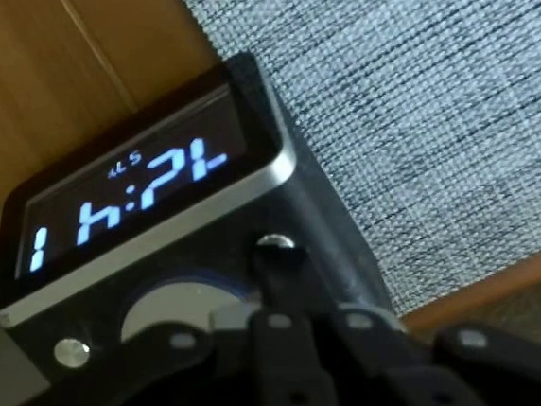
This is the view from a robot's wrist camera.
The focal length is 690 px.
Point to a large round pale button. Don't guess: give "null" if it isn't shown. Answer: <165, 306>
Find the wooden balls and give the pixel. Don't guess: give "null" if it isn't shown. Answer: null
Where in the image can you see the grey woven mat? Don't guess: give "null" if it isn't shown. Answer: <503, 49>
